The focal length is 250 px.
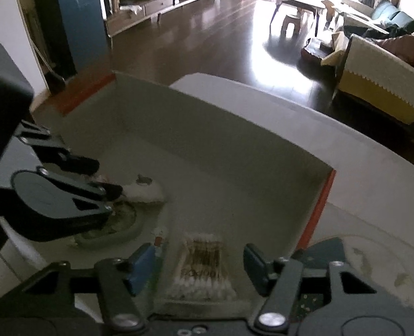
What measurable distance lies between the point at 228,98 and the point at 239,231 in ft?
0.835

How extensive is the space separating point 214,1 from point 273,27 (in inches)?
49.18

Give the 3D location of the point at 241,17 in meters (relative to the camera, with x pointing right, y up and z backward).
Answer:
(0.470, 2.015, -2.849)

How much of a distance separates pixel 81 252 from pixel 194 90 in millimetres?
332

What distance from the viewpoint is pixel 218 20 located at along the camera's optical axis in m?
2.701

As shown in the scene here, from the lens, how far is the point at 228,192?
0.304 meters

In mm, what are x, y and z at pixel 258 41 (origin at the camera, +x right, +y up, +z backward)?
(546, 1364, -2369)

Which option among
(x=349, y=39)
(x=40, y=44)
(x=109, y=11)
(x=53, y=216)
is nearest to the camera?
(x=53, y=216)

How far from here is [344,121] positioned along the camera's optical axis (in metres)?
1.609

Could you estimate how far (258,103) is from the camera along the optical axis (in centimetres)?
42.8

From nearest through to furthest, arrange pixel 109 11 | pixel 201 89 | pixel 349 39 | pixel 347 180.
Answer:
pixel 347 180
pixel 201 89
pixel 349 39
pixel 109 11

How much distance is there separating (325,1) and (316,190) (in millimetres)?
3816

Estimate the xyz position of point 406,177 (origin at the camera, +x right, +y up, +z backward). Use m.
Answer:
(0.361, -0.006, -0.344)

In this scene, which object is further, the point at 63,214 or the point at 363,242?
the point at 363,242

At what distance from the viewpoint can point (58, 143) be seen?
0.202 m

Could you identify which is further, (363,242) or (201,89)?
(201,89)

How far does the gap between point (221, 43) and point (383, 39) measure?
151.3cm

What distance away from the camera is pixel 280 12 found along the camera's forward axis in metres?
2.939

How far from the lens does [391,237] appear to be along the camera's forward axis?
0.900ft

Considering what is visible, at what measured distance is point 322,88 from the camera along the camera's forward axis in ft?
6.120

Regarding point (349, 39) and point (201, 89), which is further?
point (349, 39)

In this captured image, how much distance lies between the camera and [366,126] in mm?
1583

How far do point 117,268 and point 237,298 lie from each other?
137 millimetres
